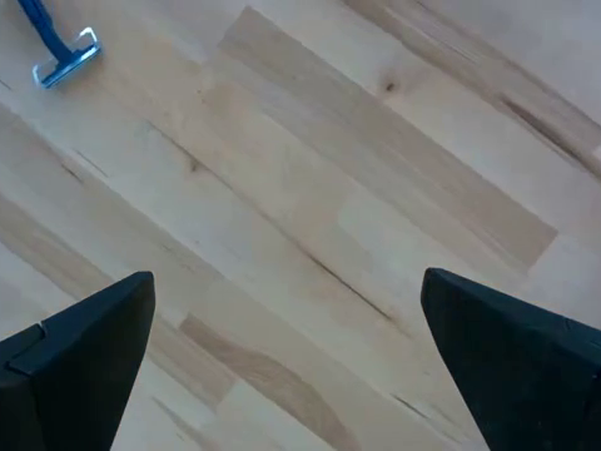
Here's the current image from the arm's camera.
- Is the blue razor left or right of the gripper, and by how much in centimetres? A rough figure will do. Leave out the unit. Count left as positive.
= 12
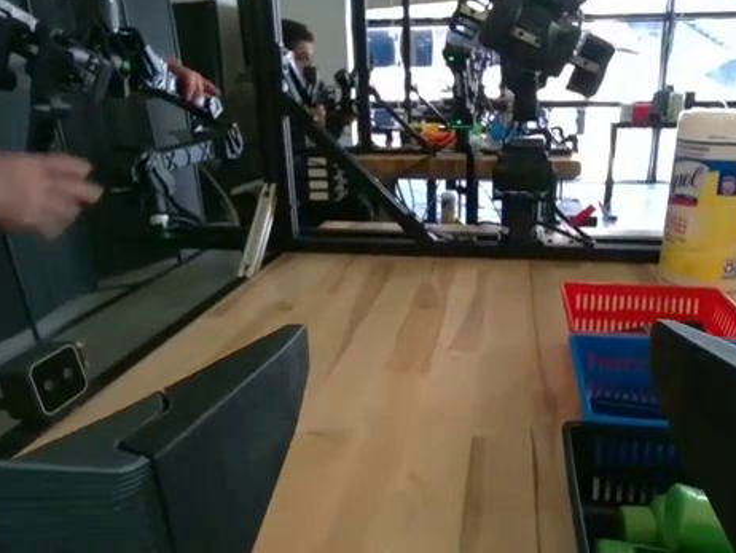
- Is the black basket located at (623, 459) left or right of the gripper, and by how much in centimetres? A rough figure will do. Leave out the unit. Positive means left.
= -10
